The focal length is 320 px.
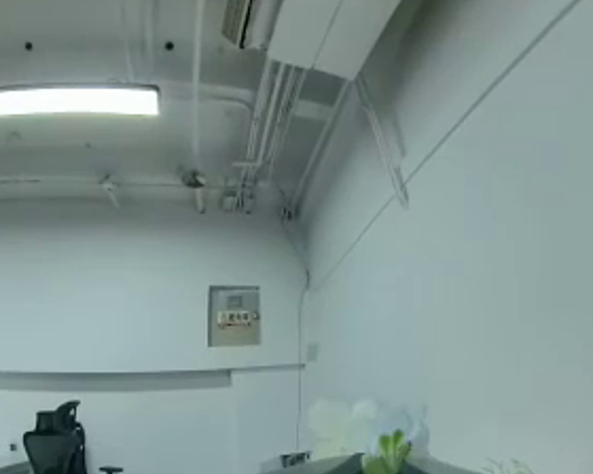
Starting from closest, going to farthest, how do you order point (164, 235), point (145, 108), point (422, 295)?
point (422, 295), point (145, 108), point (164, 235)

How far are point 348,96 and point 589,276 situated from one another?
189.3 centimetres

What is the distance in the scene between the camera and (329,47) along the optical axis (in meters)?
1.62

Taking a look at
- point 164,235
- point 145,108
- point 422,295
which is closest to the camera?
point 422,295

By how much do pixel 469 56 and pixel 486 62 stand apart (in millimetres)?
125

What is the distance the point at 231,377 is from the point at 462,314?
2.12 meters

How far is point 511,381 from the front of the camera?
74.2cm

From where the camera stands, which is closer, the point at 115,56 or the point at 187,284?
the point at 115,56

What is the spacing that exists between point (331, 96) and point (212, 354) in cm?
220.1

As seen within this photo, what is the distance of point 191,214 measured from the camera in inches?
123.14

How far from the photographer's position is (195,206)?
317.5cm

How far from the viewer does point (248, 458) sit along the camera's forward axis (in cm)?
224.0

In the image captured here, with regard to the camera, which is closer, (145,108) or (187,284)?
(145,108)

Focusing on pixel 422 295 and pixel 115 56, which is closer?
pixel 422 295

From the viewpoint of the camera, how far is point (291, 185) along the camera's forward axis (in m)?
3.05

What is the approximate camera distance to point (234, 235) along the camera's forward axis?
10.256 ft

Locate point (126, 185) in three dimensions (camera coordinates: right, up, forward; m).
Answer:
(-1.452, 0.476, 2.759)

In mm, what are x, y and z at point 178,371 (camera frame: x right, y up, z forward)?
(-997, -1047, 2473)

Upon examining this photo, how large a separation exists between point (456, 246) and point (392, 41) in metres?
1.40

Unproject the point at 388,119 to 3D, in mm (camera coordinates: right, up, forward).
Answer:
(496, 685, 1786)

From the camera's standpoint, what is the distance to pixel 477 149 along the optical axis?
3.455ft

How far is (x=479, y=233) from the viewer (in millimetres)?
992

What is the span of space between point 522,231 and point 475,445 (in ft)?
2.43
